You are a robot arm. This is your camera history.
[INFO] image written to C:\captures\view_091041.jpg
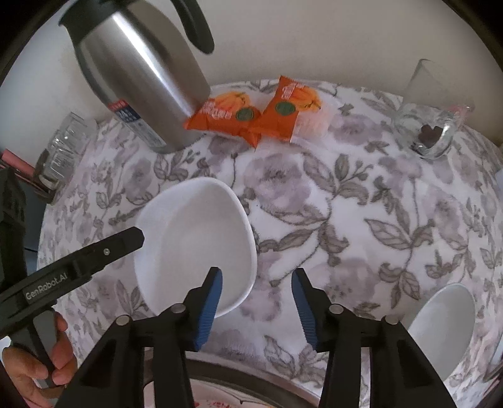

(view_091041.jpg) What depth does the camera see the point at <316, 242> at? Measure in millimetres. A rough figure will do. Around 178 mm.
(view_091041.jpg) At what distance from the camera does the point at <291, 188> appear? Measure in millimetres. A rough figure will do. Around 195 mm.
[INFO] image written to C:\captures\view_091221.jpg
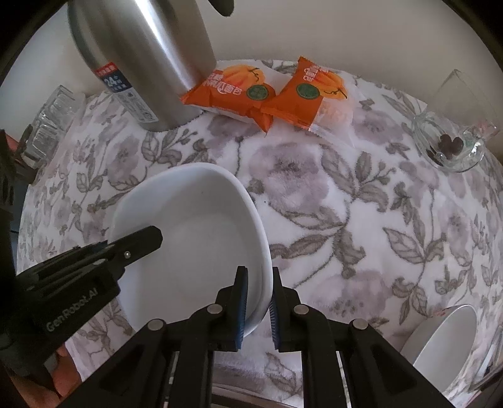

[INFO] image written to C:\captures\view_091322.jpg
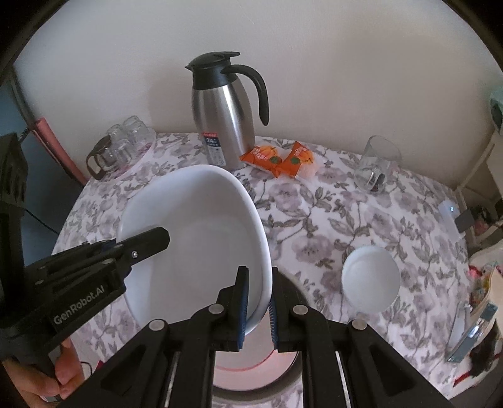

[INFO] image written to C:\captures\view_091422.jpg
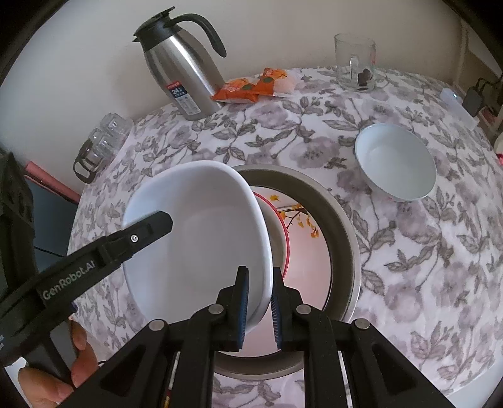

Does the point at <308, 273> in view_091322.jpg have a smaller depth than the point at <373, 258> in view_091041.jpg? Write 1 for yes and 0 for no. 0
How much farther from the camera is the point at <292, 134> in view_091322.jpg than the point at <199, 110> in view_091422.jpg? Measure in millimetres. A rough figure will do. 139 mm.
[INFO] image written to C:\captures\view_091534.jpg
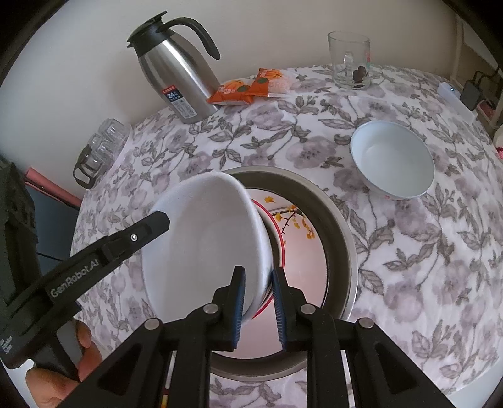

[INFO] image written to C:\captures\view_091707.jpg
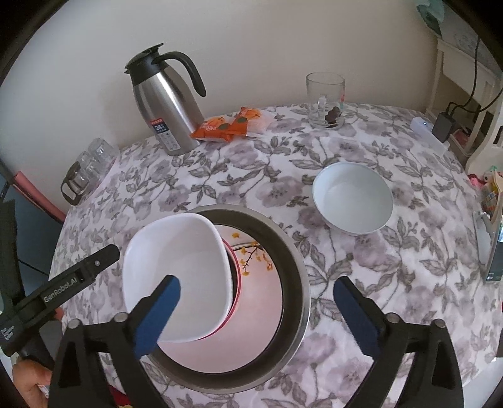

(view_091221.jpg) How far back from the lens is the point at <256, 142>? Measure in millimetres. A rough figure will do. Around 176 mm.
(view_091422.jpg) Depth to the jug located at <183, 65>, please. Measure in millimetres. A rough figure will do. Around 260 mm.
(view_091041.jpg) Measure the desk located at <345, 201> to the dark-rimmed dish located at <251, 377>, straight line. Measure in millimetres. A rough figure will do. Around 179 mm.
